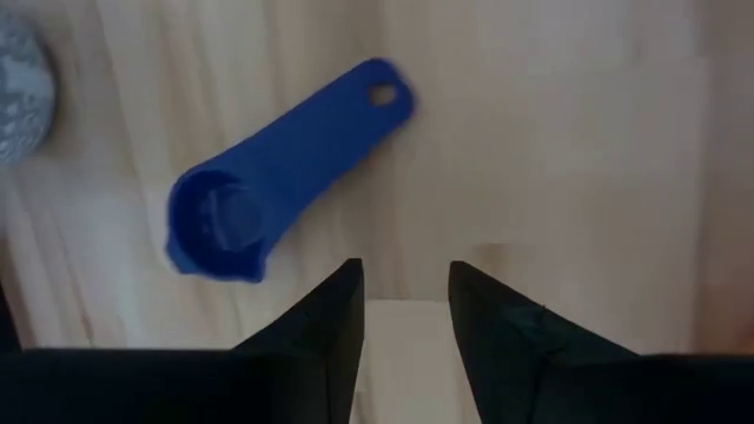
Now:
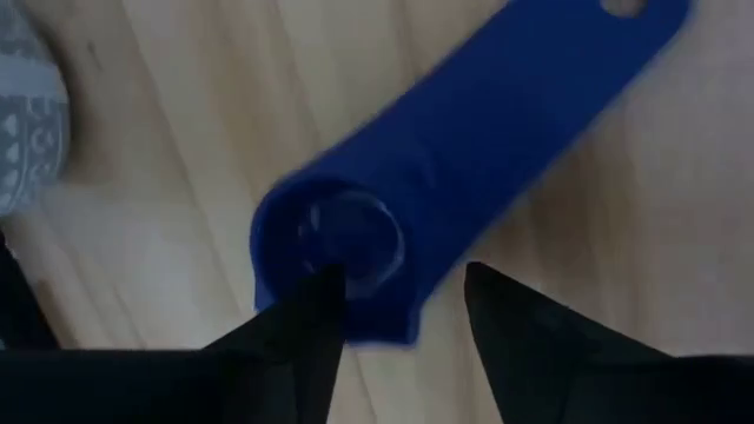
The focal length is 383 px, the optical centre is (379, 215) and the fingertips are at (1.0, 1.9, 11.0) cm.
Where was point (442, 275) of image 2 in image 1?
[280, 236]
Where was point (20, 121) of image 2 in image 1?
[19, 107]
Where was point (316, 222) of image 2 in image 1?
[214, 201]
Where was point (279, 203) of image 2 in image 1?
[188, 185]
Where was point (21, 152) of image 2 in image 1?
[15, 128]
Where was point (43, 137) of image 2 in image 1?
[32, 119]
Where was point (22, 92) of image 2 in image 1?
[24, 89]
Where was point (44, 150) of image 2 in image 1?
[30, 128]
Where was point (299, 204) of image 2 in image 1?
[199, 190]
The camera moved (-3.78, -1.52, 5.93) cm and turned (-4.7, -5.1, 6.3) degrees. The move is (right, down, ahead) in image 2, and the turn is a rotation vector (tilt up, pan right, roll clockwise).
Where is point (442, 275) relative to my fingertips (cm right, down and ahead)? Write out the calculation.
In image 1: (280, 236)
Lens distortion: small
Corrected for the turn = (280, 236) rotated by (4.7, 5.1, -6.3) degrees = (317, 213)
Parallax in x = 317 - 442 = -125 px
Pixels from centre = 317 - 379 = -62 px
Depth = (focal length * move right - pixels from centre * move ahead) / parallax = (383 * (-3.78) - (-62) * 5.93) / (-125) = (-1447.74 - (-367.66)) / (-125) = -1080.08 / (-125) = 8.6 cm
Right of the camera = (x - centre x) * depth / focal length = (442 - 379) * 8.6 / 383 = 1.4 cm
Down from the camera = (y - centre y) * depth / focal length = (275 - 215) * 8.6 / 383 = 1.3 cm
Offset = (right, down, depth) - fingertips = (1.4, 1.3, 8.6) - (1.0, 1.9, 11.0) = (0.4, -0.6, -2.4) cm
Would closing now pinch that exact spot? maybe
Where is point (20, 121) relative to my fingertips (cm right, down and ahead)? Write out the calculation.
In image 1: (19, 107)
Lens distortion: small
Corrected for the turn = (19, 107) rotated by (4.7, 5.1, -6.3) degrees = (61, 119)
Parallax in x = 61 - 20 = 41 px
Pixels from centre = 61 - 379 = -318 px
Depth = (focal length * move right - pixels from centre * move ahead) / parallax = (383 * (-3.78) - (-318) * 5.93) / 41 = (-1447.74 - (-1885.74)) / 41 = 438 / 41 = 10.7 cm
Right of the camera ≈ -10.2 cm
Down from the camera ≈ -2.7 cm
Offset = (right, down, depth) - fingertips = (-10.2, -2.7, 10.7) - (1.0, 1.9, 11.0) = (-11.2, -4.6, -0.3) cm
Would closing now pinch that exact spot? no
